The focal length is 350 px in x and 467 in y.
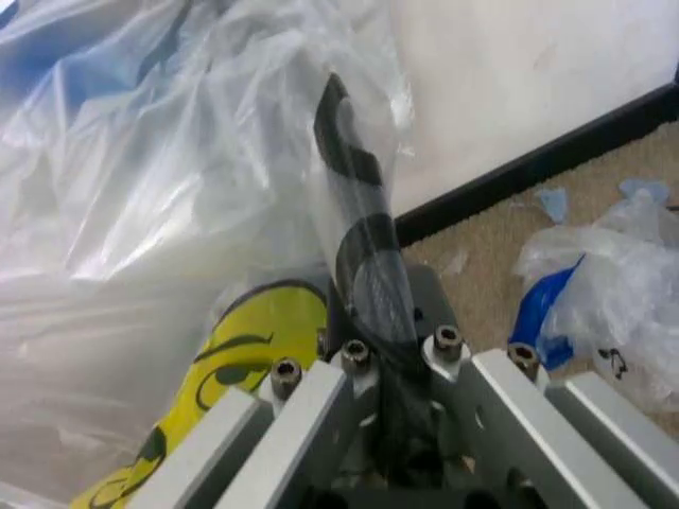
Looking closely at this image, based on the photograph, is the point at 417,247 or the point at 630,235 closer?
the point at 630,235

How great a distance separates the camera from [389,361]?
97mm

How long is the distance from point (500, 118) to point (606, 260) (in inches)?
7.97

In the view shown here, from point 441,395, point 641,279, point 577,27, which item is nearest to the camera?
point 441,395

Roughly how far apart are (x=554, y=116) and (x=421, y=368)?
50.3 cm

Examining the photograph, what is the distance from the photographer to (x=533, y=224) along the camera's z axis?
507 millimetres

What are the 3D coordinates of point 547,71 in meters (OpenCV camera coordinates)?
(0.268, -0.180, 0.442)

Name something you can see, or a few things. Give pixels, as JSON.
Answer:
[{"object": "bag", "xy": [159, 180]}]

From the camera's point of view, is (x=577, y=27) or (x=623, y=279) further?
(x=577, y=27)

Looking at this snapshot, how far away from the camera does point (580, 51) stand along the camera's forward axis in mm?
432

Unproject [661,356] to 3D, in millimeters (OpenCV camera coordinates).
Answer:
(294, 68, 314)

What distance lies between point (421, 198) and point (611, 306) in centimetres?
26.9

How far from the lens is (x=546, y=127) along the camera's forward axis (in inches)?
19.22

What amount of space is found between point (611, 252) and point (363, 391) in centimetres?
36.2

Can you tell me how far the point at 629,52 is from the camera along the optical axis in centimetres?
43.9

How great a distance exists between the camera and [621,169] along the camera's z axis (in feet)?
1.606

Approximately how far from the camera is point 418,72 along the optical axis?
42.4 centimetres

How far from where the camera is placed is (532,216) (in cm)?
51.2
